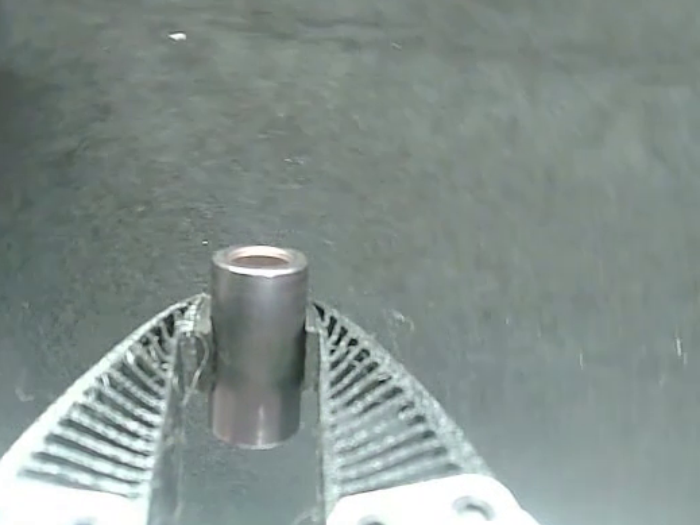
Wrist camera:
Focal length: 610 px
Query: Need to know how long the dark grey metal sleeve is before moving on. Use cm. No need to be exact. Answer in a sentence.
Result: The longest visible dimension of the dark grey metal sleeve is 4 cm.
Query: teleop here, will the dark grey metal sleeve fit between the pads at 3 cm open? Write 1 for yes and 0 for no.
Result: 1
Query: Tell me how far into the scene the dark grey metal sleeve sits, measured from the camera. Use cm. No need to be exact. Answer in a sentence.
Result: From where the picture was taken, the dark grey metal sleeve is about 11 cm away.
